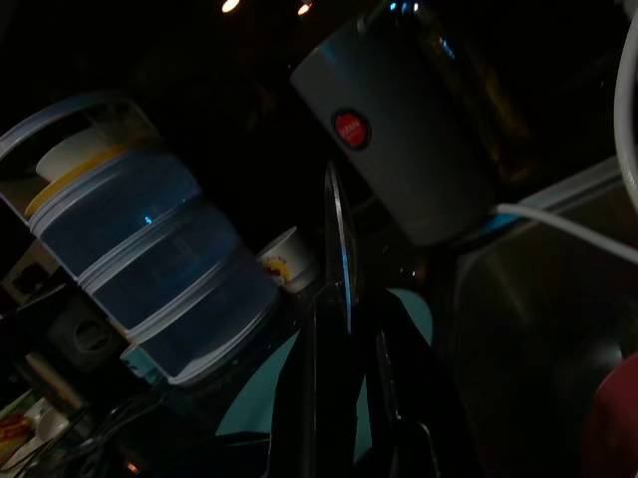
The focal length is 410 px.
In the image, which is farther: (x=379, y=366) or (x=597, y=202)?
(x=597, y=202)

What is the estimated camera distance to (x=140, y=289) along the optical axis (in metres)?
0.542

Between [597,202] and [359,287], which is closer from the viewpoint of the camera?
[359,287]

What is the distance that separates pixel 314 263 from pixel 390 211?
19.3 centimetres

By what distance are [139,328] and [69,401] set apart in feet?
1.094

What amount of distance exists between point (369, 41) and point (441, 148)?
129mm

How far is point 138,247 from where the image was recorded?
527 millimetres

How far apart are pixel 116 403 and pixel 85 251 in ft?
1.249

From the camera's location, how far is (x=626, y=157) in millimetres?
268

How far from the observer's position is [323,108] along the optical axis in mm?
421

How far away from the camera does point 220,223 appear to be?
0.616 metres

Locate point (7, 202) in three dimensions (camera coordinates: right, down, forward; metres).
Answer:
(-0.410, -0.040, 0.522)

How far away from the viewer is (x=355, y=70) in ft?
1.294

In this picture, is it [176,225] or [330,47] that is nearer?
[330,47]

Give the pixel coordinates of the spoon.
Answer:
(340, 244)

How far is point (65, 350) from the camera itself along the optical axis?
742 mm

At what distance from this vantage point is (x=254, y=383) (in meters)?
0.393

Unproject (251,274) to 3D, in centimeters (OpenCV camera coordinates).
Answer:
(-10.5, 6.4, 62.1)
